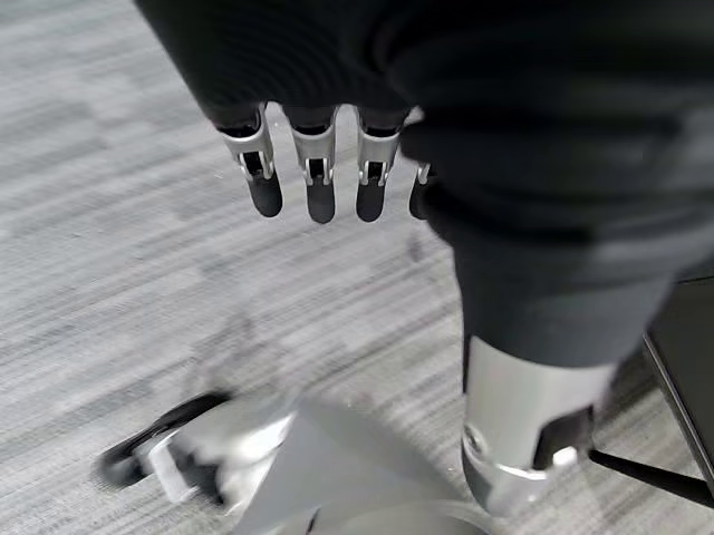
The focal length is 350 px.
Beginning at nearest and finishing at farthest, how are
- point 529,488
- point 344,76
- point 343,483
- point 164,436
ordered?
1. point 344,76
2. point 529,488
3. point 343,483
4. point 164,436

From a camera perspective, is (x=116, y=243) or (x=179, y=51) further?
(x=116, y=243)

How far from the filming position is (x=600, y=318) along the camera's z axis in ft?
0.22

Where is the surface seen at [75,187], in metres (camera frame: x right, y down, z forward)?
(-0.487, -0.169, 0.593)

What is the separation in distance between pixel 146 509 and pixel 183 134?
0.62 meters

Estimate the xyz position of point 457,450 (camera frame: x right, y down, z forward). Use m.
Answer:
(0.169, 0.292, 0.626)

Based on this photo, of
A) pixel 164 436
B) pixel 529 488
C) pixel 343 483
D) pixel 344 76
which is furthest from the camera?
pixel 164 436

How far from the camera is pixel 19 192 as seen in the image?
22.67 inches

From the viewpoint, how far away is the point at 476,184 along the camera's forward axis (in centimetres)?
6.2

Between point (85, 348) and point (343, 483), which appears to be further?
point (85, 348)

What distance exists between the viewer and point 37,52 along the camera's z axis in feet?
2.05

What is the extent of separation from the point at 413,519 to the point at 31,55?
938 millimetres

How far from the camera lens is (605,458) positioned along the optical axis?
676 mm

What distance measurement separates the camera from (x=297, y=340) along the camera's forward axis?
604 millimetres

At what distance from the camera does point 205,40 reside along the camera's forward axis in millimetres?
71

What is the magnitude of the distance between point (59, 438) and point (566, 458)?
2.230 feet

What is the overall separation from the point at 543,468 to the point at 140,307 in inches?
24.77

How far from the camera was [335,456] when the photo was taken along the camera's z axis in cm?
20.7

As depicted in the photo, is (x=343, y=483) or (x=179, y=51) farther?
(x=343, y=483)

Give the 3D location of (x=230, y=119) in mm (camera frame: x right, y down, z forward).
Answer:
(-42, -54, 112)

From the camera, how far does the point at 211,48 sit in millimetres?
73

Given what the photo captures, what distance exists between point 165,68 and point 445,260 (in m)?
0.65

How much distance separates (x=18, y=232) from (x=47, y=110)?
0.744 feet
